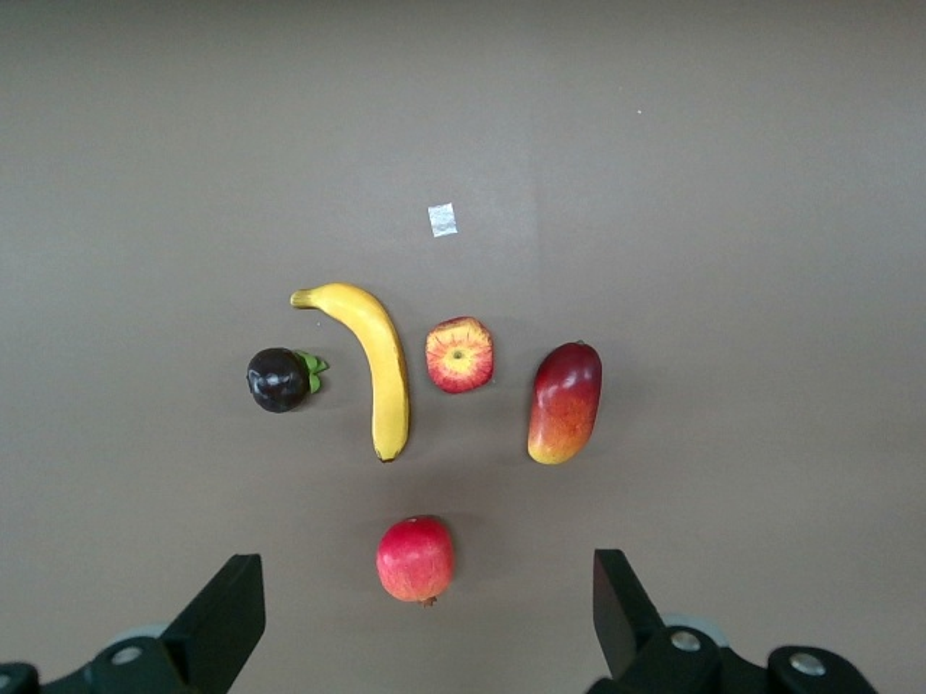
What direction, left or right, puts the gripper in line with the dark-red mango-like fruit @ (x=567, y=401)?
Answer:
right
How much left-right adjustment before the fingers are lined up with the long yellow banana? Use m. Just the number. Positive means right.
Answer:
-0.07
I'm trying to aim at the apple — tell me the sideways and up/down shift. Use m. Just the number. Use signs: + is right and up.
Answer:
[0.00, 0.03]
Forward gap along the tool axis between gripper tips and the dark purple fruit @ (x=278, y=379)? Use m. Just the number.
Answer:
0.36
What lateral offset separates the red pomegranate from the gripper's fingertips? Use m. Just the number. Use signs: + is right.
Answer:
-0.04
Tell me which way, left or right, the TCP should go for the dark purple fruit @ (x=278, y=379).
Answer:
left
